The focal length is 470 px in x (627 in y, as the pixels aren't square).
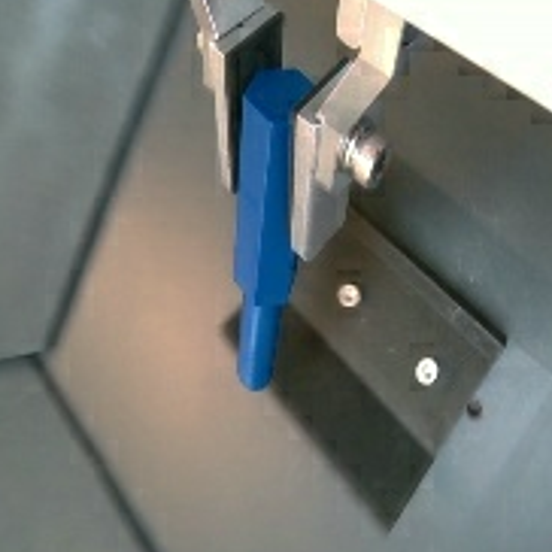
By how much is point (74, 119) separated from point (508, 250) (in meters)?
0.290

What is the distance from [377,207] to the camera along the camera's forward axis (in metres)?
0.267

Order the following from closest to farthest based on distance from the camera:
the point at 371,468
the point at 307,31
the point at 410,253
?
the point at 371,468, the point at 410,253, the point at 307,31

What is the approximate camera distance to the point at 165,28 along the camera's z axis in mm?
334

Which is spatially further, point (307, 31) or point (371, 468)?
point (307, 31)

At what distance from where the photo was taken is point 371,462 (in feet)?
0.778

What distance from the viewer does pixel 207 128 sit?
0.322m

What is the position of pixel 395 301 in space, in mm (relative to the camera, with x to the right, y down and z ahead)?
(63, 10, 254)

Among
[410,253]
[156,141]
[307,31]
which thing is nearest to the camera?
[410,253]

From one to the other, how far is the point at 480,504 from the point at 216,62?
0.208 meters

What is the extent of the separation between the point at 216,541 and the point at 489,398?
7.25 inches

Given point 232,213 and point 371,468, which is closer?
point 371,468

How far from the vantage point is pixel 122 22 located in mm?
326

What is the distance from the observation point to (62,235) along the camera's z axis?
361 mm

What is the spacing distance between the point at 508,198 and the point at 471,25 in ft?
0.636

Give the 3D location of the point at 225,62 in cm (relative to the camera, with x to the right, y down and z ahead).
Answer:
(-1.3, -4.3, 12.6)

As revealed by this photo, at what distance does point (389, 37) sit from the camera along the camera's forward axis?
101 mm

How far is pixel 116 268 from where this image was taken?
0.358m

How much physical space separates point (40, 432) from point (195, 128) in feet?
0.718

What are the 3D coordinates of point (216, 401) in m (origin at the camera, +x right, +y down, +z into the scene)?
(-0.039, 0.063, 0.312)

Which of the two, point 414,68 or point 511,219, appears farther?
point 414,68

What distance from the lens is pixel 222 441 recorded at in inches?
12.18

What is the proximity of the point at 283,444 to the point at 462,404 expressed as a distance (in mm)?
106
